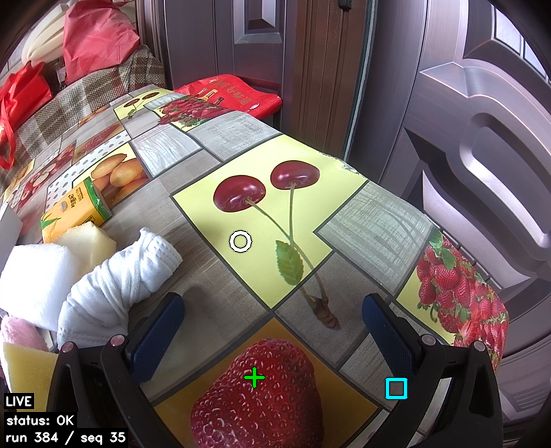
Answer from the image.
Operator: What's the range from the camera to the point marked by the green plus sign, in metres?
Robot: The point marked by the green plus sign sits about 0.086 m away.
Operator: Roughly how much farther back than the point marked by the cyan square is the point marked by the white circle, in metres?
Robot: The gap is 0.056 m.
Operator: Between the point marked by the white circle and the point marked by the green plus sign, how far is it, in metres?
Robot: About 0.081 m apart.
